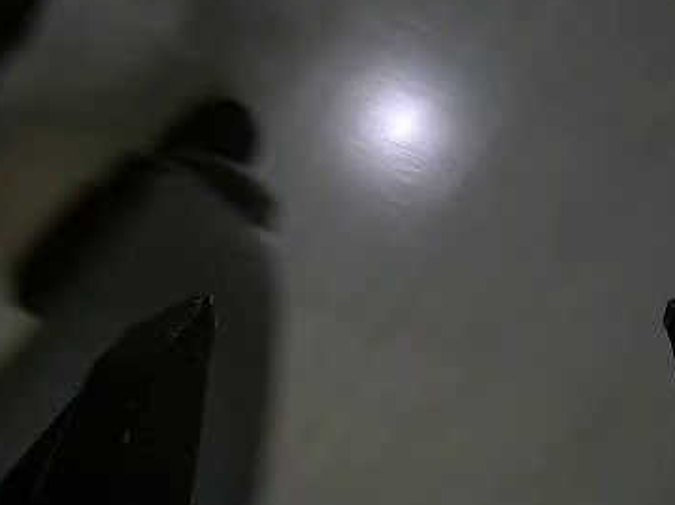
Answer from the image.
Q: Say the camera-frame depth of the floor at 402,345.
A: Roughly 67.6cm.
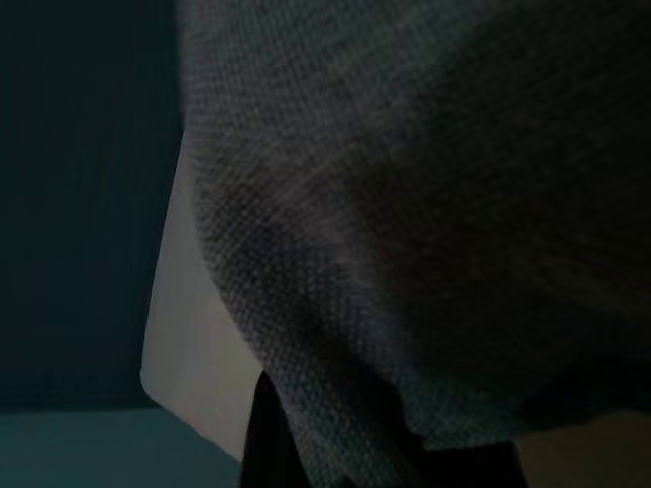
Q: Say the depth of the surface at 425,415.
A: Roughly 6.2cm.
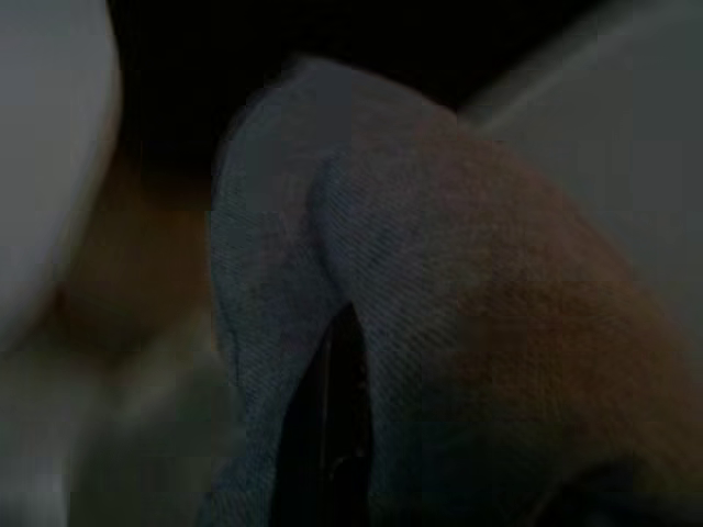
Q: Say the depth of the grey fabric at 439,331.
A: Roughly 7.1cm.
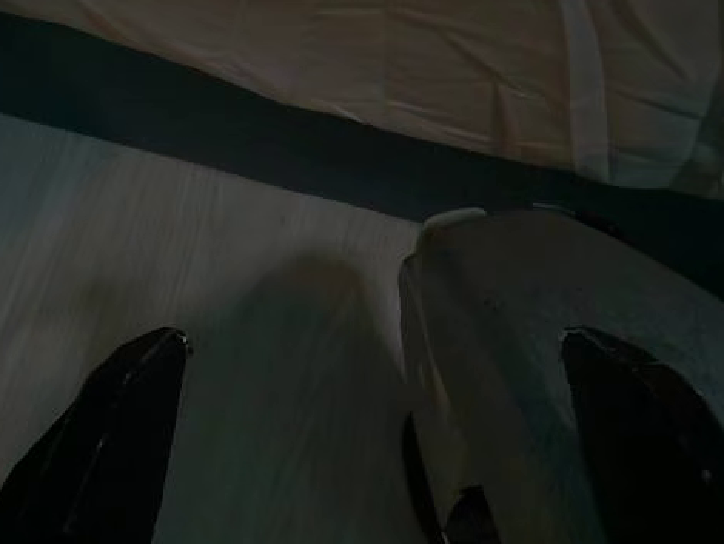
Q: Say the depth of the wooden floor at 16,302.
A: Roughly 55.6cm.
